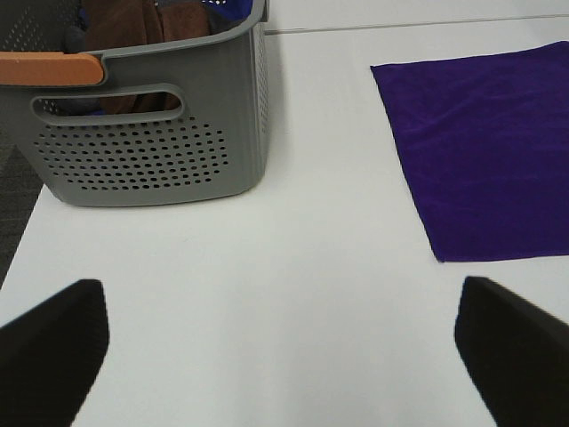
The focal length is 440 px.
Query: The surface at (200, 268) to the surface at (212, 271), how far?
Result: 0.012 m
Query: Estimate the true distance between the surface at (133, 226) and the surface at (447, 255).
Options: 0.668 m | 0.312 m
Result: 0.312 m
Query: I need the actual distance from the surface at (202, 275) to the surface at (428, 48), not the on-screen one.
Options: 0.180 m | 0.461 m | 0.288 m
Result: 0.461 m
Query: Range to the surface at (447, 255)?
Options: 0.682 m | 0.413 m
Result: 0.413 m
Query: Does the camera see the surface at (428, 48) from a shorter distance than the surface at (202, 275)?
Options: No | Yes
Result: No
